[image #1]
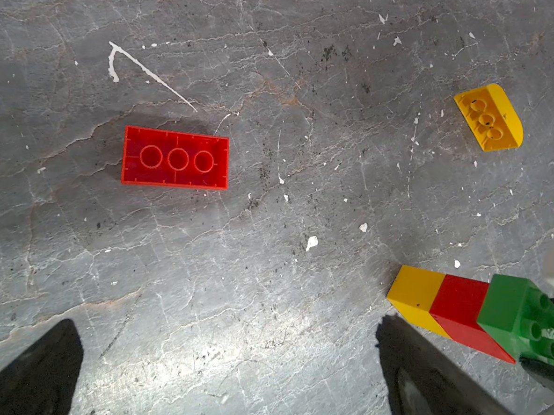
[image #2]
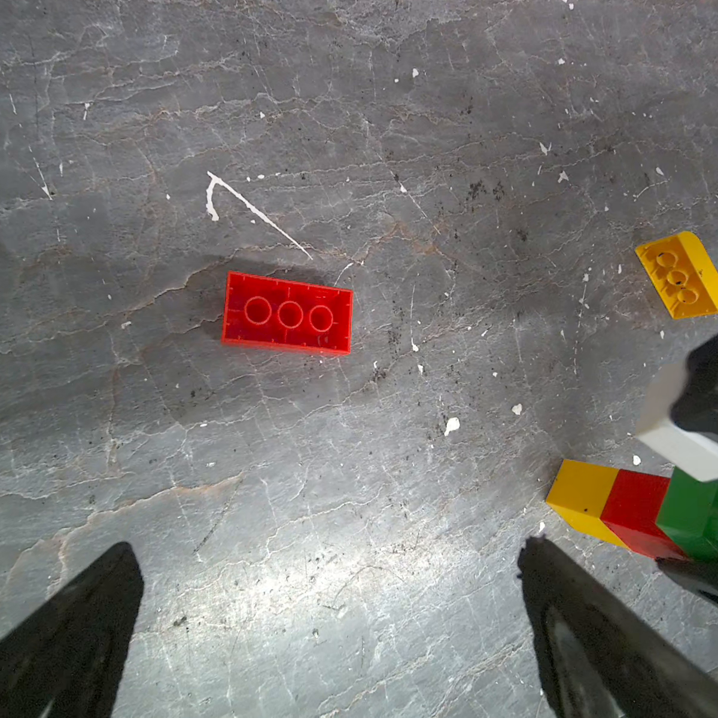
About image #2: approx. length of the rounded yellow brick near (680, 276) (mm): 65
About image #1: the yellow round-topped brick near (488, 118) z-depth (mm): 306
